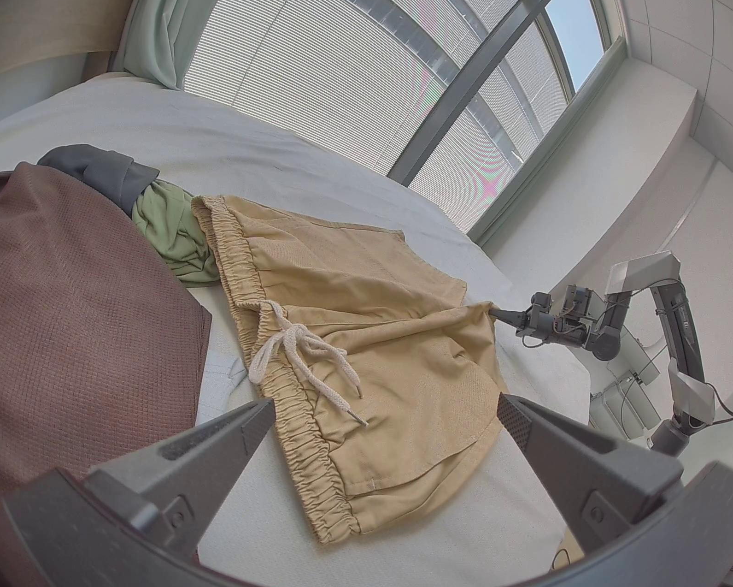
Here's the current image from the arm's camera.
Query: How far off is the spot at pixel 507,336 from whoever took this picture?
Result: About 52.9 centimeters.
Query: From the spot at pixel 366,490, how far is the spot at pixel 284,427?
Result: About 7.3 centimeters.
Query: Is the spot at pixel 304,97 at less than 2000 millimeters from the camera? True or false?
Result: True.
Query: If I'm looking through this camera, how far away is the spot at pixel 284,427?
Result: About 15.0 centimeters.
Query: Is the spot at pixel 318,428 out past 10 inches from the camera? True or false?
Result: False.
